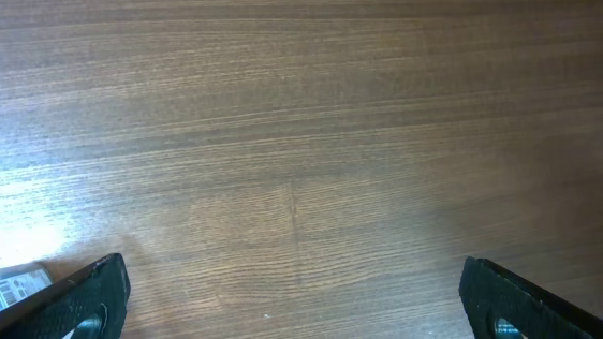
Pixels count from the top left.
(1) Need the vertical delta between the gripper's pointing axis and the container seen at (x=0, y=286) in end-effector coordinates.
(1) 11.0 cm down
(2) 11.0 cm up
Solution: (1) 11.0 cm down
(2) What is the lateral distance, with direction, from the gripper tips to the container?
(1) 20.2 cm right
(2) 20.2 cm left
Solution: (2) 20.2 cm left
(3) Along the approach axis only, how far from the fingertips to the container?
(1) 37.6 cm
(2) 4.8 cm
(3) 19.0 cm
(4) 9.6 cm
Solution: (4) 9.6 cm
